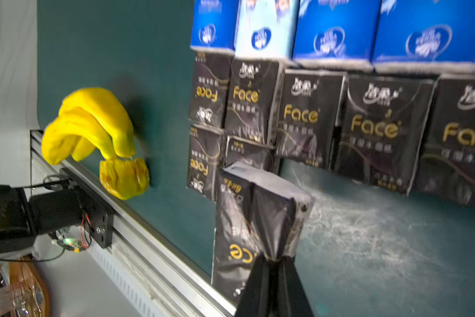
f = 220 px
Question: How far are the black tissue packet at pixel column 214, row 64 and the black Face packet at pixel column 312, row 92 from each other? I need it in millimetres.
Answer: approx. 97 mm

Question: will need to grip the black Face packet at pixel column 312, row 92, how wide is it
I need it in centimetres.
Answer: approx. 4.5 cm

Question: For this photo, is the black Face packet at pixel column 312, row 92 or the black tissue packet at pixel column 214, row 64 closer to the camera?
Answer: the black Face packet

